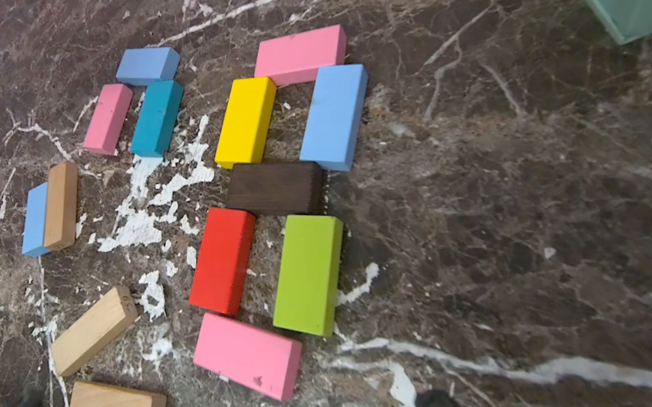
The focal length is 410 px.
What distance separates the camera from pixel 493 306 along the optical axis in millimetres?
219

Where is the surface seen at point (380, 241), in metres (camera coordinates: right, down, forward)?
(0.027, 0.019, 0.243)

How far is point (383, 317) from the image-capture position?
23.2cm

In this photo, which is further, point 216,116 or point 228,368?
point 216,116

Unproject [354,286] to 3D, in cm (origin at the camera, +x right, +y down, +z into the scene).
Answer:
(1.3, 4.2, 24.1)

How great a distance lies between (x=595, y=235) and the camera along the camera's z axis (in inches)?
8.47

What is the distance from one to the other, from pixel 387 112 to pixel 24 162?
0.38 metres

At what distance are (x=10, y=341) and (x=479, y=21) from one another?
1.404 feet

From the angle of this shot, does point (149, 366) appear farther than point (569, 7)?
Yes

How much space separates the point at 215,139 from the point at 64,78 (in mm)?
244

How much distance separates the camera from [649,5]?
0.685 ft

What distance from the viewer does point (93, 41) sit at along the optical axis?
1.320 feet

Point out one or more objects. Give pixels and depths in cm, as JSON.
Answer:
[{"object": "dark brown bar", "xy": [277, 186], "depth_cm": 25.7}]

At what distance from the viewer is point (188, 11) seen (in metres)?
0.36

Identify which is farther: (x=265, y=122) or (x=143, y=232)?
(x=143, y=232)

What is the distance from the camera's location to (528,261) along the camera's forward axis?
0.721ft

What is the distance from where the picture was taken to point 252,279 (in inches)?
10.31

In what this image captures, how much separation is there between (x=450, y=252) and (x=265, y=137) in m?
0.13
